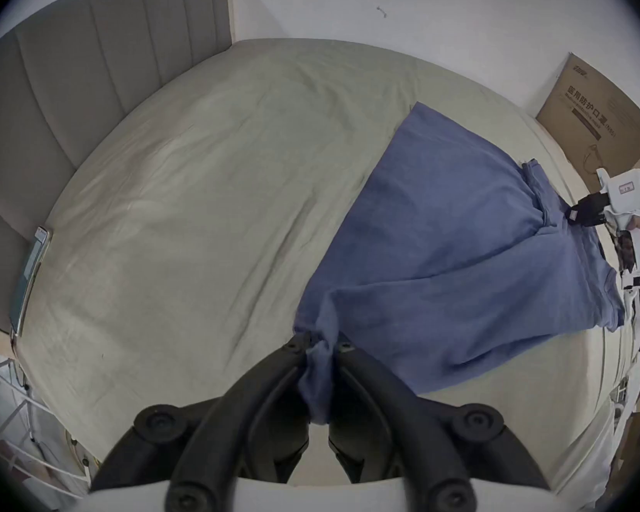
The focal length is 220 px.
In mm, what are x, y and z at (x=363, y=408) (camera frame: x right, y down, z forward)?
(15, 52, 62)

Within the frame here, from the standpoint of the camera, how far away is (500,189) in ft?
0.749

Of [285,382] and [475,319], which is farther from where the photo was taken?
[475,319]

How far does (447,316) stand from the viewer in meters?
0.156

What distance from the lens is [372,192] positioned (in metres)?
0.203

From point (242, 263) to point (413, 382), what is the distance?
0.516 ft

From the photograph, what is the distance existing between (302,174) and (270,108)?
0.503 ft

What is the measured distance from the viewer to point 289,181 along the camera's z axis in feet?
0.658

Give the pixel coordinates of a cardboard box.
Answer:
[598,128]

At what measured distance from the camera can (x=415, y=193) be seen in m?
0.207

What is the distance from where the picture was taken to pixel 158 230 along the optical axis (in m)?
0.168

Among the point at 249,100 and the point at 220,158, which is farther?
the point at 249,100

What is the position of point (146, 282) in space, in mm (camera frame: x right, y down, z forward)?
(-145, 24, 146)

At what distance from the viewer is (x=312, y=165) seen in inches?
8.40

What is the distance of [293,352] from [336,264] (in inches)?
3.58

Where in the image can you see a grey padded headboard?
[67, 85]

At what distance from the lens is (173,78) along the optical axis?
0.360 metres

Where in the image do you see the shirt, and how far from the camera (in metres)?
(450, 246), 0.184 metres

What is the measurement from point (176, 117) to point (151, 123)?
0.179 ft
